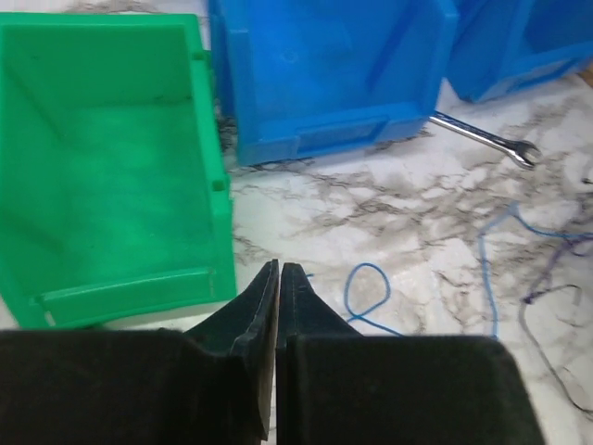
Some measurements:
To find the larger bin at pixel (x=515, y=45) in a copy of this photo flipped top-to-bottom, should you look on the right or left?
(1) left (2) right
(2) right
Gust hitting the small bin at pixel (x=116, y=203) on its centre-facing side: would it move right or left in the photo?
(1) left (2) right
(1) left
